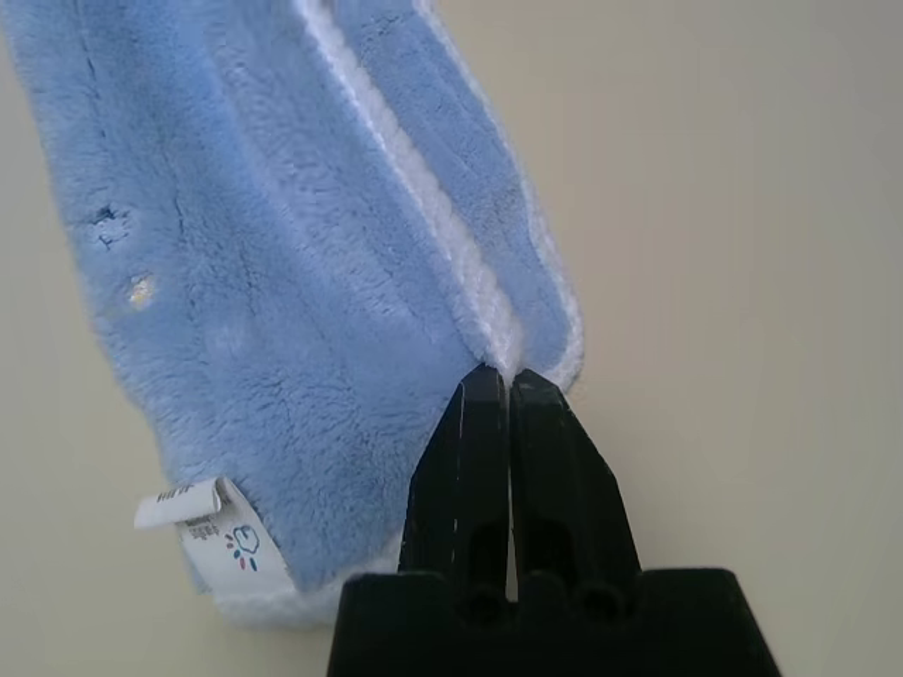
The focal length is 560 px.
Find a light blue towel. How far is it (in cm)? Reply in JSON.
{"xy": [305, 247], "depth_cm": 13.6}
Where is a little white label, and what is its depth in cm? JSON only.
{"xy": [230, 549], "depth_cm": 11.8}
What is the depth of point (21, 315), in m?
0.132
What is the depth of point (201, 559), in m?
0.119
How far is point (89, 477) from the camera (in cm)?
12.6
